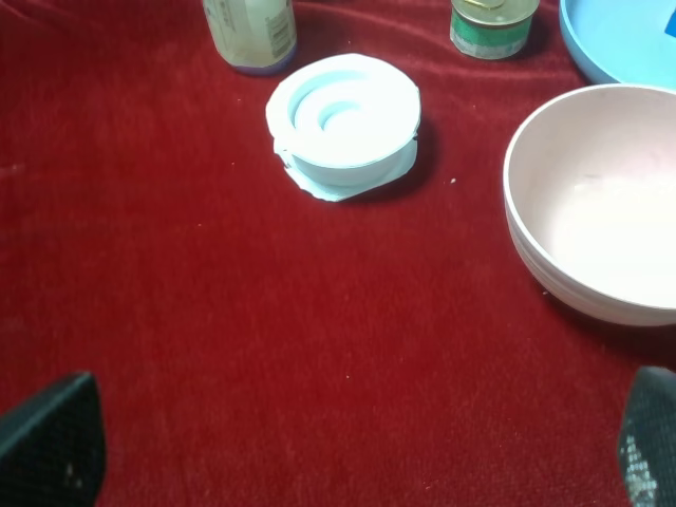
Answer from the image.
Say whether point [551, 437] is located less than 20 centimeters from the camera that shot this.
no
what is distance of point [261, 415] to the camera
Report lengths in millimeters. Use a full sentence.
In this image, the depth of point [261, 415] is roughly 354 millimeters.
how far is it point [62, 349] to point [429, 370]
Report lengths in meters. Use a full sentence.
Measured in 3D, the distance from point [62, 349] to point [429, 370] is 0.216 meters.
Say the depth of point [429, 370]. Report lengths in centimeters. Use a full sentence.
Seen from the camera, point [429, 370] lies at a depth of 36.3 centimeters.
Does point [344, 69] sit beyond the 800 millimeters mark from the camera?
no
